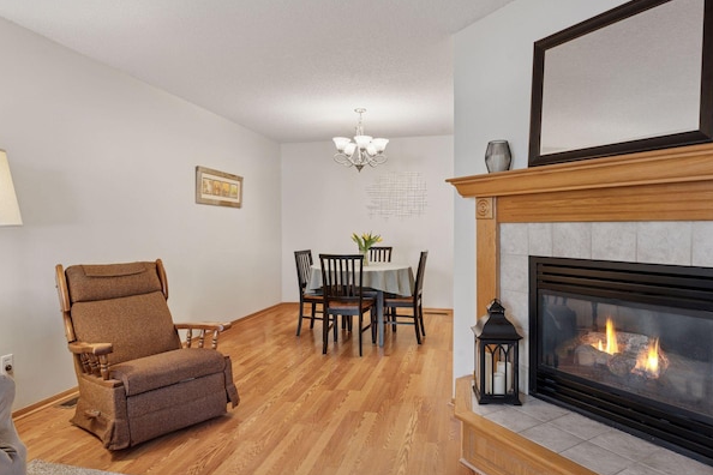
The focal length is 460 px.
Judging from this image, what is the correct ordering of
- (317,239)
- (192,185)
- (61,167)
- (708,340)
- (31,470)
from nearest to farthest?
(708,340), (31,470), (61,167), (192,185), (317,239)

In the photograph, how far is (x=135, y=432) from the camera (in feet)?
7.90

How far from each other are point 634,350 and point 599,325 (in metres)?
0.18

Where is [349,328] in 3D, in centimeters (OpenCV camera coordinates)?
(-7, 99, 509)

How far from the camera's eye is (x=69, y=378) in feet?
10.8

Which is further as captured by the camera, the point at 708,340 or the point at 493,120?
the point at 493,120

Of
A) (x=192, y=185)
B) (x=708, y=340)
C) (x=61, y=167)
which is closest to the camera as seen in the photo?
(x=708, y=340)

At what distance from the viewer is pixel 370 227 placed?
6.55 m

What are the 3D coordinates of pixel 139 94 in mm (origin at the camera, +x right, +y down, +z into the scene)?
(-1868, -1237, 4004)

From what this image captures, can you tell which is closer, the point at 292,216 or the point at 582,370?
the point at 582,370

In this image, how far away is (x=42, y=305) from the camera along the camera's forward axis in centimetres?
310

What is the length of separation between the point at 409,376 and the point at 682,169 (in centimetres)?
247

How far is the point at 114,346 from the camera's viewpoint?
2.74 meters

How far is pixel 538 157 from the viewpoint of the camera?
2.32 metres

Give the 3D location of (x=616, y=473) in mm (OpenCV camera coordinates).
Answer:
(924, 839, 1645)

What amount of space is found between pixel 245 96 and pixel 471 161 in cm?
255

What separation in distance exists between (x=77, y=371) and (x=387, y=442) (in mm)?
1789

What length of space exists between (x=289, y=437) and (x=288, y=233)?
179 inches

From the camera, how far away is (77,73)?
336cm

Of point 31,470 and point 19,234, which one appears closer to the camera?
point 31,470

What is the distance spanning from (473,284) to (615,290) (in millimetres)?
864

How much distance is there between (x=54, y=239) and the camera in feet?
10.4

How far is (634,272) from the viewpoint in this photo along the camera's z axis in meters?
1.97
